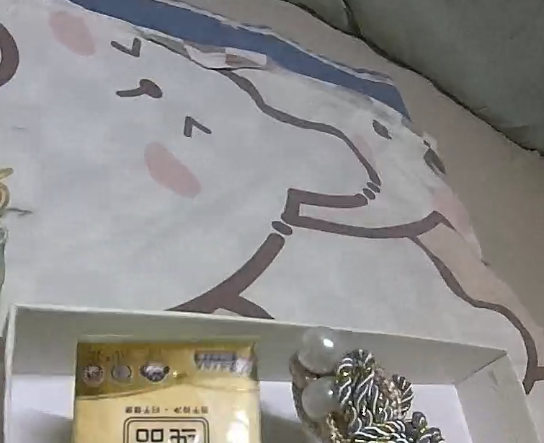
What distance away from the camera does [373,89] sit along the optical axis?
0.61 metres

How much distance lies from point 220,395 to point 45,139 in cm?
20.4

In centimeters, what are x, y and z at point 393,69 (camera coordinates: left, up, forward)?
(-18.1, 22.5, 75.4)

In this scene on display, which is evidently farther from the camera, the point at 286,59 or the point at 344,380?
the point at 286,59

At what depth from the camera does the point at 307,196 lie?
0.39 metres

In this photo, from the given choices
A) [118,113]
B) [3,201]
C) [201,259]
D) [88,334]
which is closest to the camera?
[88,334]

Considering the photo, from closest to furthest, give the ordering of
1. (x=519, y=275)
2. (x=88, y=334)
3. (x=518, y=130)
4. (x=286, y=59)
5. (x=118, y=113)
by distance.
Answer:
(x=88, y=334)
(x=118, y=113)
(x=286, y=59)
(x=519, y=275)
(x=518, y=130)

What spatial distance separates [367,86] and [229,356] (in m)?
0.51

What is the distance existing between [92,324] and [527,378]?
0.37 m

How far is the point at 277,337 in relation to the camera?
0.764 feet

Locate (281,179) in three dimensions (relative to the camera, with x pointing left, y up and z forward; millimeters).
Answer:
(-7, 30, 385)

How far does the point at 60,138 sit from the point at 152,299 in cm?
11.0

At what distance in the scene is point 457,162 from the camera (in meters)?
0.67

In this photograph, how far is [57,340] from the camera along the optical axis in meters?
0.18

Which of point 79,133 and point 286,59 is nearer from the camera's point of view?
point 79,133

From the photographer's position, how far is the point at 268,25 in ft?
1.93

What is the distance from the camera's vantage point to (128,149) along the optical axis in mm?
316

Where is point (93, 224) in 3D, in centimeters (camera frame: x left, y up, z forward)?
(9.0, 0.0, 26.6)

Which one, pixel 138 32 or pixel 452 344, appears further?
pixel 138 32

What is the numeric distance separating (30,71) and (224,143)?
139 mm

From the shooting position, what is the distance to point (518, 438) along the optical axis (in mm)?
316

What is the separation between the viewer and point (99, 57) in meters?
0.35

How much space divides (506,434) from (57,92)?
36.4cm
